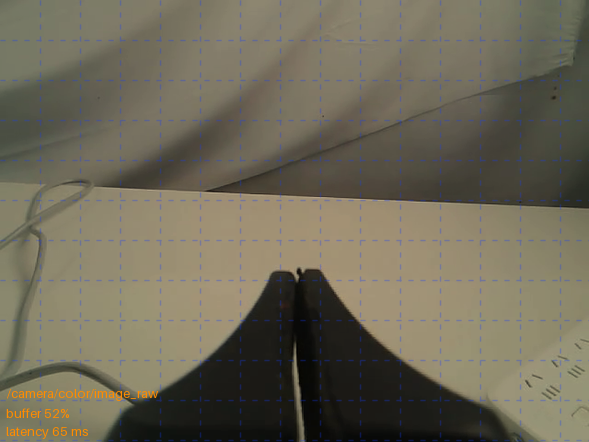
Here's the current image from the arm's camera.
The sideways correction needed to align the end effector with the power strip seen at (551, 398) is 19.5 cm to the right.
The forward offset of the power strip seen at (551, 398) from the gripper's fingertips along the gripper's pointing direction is 17.2 cm.
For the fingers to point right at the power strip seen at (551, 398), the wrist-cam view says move down.
